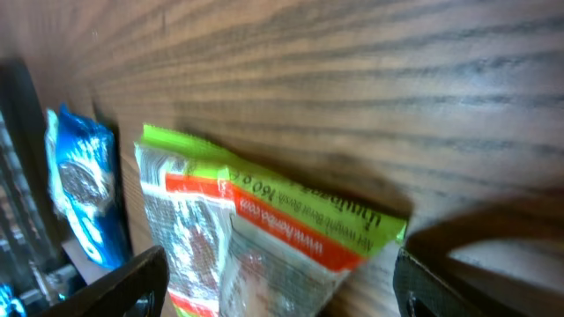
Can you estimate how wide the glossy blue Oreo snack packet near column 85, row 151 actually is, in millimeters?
Somewhere near 47 millimeters.

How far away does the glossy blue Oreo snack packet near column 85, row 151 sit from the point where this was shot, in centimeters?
Approximately 23.7 centimeters.

